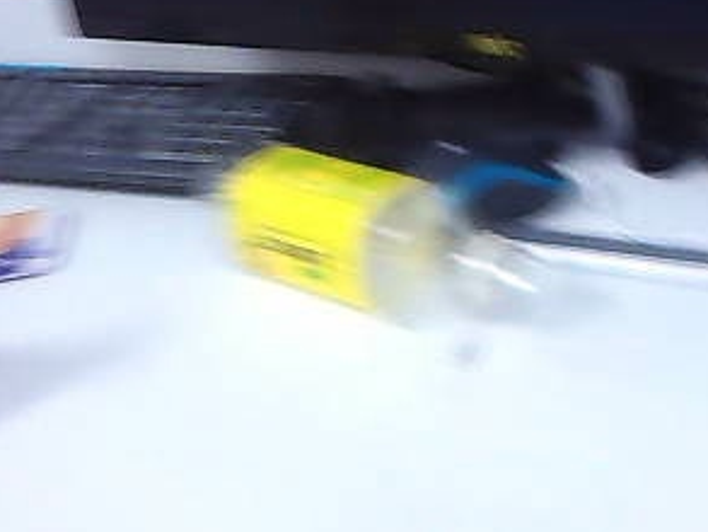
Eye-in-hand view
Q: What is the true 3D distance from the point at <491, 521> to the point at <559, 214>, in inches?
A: They're about 8.4 inches apart.
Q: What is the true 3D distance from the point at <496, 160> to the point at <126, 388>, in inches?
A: They're about 8.1 inches apart.
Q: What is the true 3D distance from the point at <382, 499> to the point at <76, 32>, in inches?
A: They're about 14.9 inches apart.
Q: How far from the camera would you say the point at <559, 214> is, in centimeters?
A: Maybe 56.2 centimeters.
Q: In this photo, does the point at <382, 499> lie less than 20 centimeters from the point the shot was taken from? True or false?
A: false
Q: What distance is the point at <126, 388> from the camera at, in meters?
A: The point at <126, 388> sits about 0.497 meters away.
